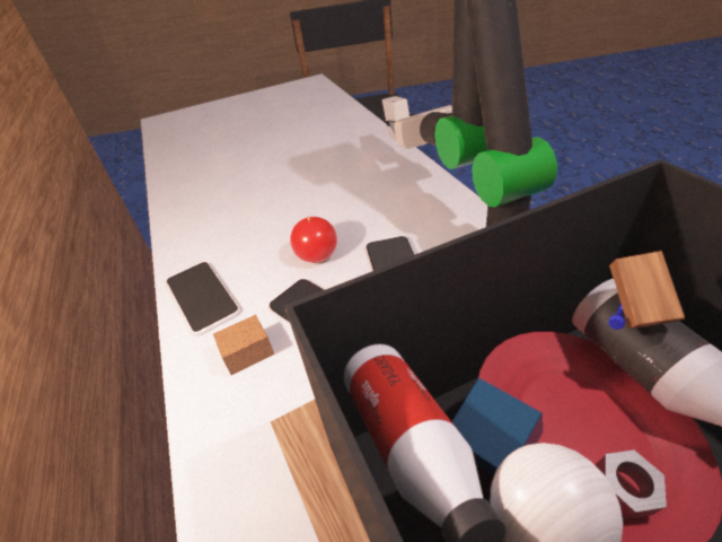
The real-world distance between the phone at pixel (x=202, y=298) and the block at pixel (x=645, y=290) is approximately 56cm.
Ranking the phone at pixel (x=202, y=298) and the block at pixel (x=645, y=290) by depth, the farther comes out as the phone.
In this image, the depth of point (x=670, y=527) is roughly 30cm.
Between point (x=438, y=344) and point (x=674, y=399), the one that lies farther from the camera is point (x=438, y=344).
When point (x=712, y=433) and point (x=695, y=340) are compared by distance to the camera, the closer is point (x=695, y=340).
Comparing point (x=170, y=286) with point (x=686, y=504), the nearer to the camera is point (x=686, y=504).
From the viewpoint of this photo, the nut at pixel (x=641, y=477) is 32cm away.
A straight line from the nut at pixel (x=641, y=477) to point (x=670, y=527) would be 3cm long.
